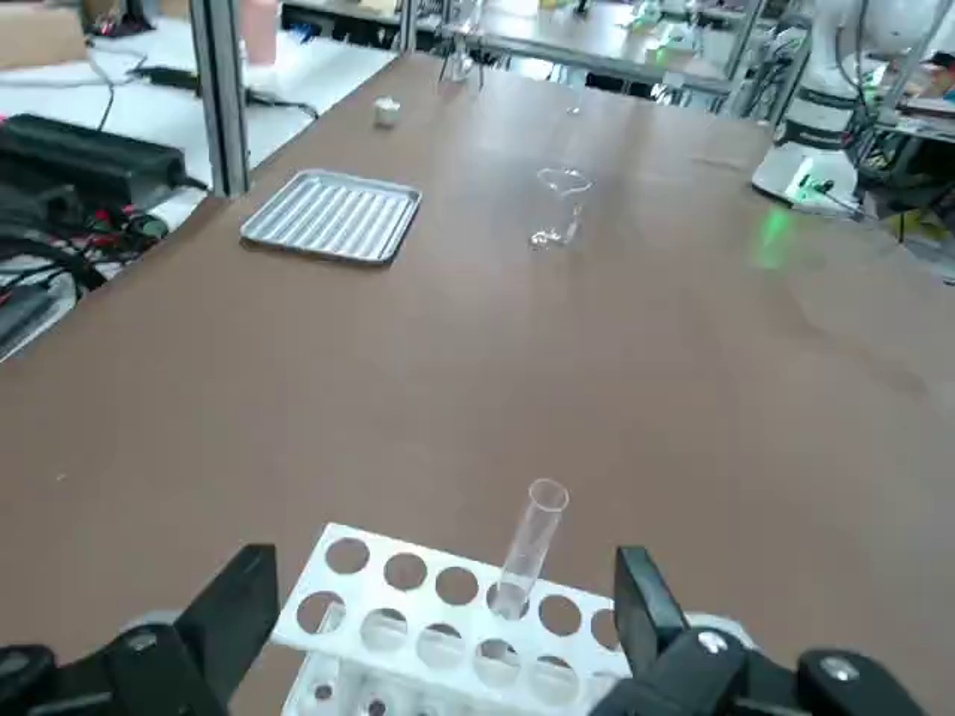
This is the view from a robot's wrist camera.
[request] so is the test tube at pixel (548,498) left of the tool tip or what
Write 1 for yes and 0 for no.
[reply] 0
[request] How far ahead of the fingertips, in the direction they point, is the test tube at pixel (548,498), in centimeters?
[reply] 11.6 cm
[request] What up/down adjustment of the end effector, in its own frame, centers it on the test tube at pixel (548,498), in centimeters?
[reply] down 2.7 cm
